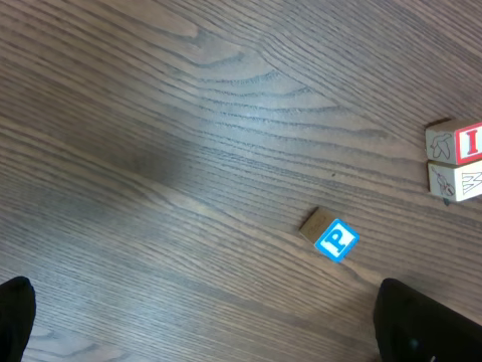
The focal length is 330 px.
How far is it from the fingertips to the cream-faced block at column 456, row 181 in mm? About 284 millimetres
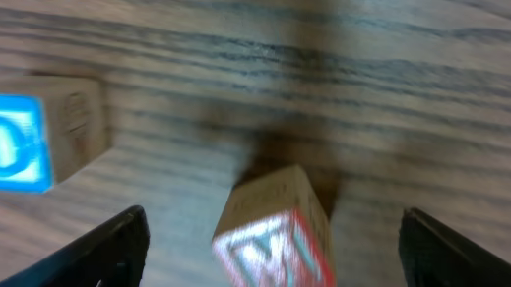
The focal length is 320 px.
How far is it from the fingertips to the blue-topped block in mm? About 81 millimetres
